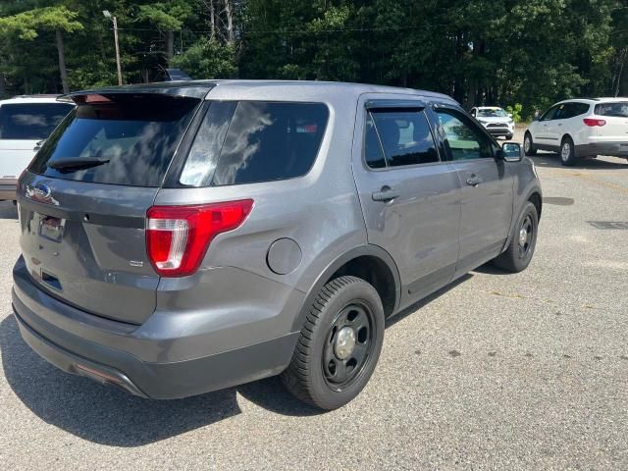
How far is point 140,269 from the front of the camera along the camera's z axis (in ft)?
7.69

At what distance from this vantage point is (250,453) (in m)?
2.65

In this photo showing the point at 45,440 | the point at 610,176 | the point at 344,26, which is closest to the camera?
the point at 45,440

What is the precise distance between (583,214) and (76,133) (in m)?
7.97

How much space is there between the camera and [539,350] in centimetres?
375

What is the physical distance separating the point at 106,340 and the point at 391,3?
122 feet

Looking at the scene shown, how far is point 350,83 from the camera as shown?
344cm

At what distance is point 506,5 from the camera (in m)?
31.2

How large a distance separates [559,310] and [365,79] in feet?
123

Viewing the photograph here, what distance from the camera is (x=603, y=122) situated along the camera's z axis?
13273 millimetres

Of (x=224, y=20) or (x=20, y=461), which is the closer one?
(x=20, y=461)

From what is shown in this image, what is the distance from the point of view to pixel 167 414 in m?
3.02

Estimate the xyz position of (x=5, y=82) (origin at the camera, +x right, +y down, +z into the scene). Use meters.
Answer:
(-29.77, -14.72, 50.41)

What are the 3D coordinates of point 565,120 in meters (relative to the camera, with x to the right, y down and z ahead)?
(6.95, -3.18, 14.43)

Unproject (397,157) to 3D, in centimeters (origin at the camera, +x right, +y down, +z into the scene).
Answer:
(56, -52, 348)

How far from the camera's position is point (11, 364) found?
3.58m

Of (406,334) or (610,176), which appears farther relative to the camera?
(610,176)

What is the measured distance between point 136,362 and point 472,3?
111ft

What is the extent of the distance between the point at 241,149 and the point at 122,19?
4502 cm

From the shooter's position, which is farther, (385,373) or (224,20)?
(224,20)

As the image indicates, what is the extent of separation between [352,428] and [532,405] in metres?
1.09

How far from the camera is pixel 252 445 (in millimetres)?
2717

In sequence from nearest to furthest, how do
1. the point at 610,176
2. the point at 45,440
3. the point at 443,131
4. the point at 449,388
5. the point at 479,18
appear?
the point at 45,440
the point at 449,388
the point at 443,131
the point at 610,176
the point at 479,18
